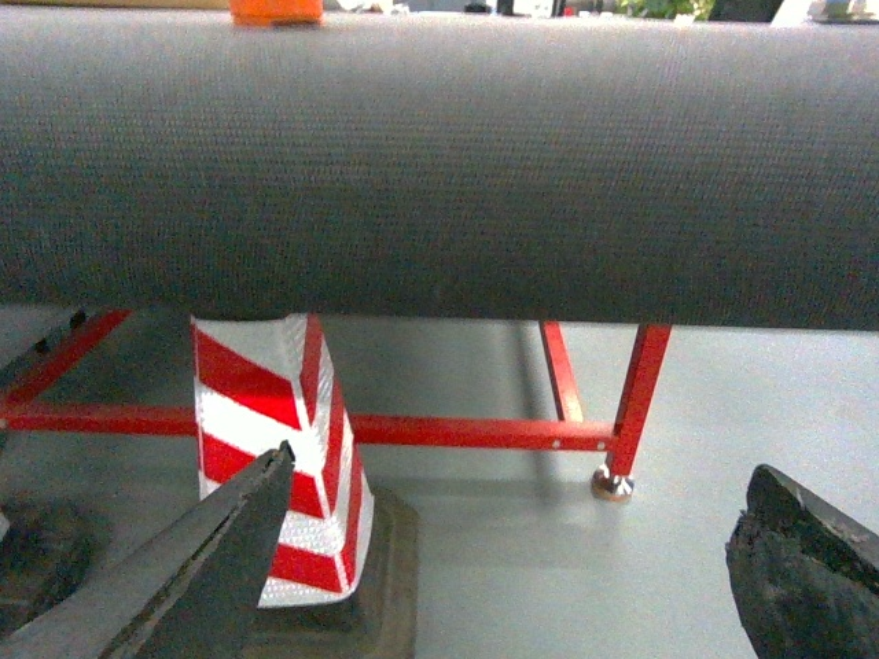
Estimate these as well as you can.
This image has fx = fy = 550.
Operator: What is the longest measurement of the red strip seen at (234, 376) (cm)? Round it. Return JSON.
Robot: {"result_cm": 12}
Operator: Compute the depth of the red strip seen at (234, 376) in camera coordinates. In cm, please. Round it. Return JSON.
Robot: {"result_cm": 58}
